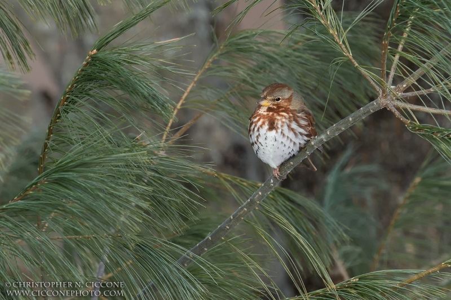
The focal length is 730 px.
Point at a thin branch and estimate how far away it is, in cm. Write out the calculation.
Position in the image: (267, 189)
Edges: (138, 299), (379, 99)
Apparent size = √((379 − 138)² + (299 − 99)²) = 313 px
Physical size ≈ 42.0 cm
Depth = focal length × physical size / apparent size = 730 × 42.0 / 313 = 98.0 cm
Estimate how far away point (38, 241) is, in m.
0.87
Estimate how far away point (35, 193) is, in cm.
87.4
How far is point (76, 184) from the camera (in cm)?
86.7
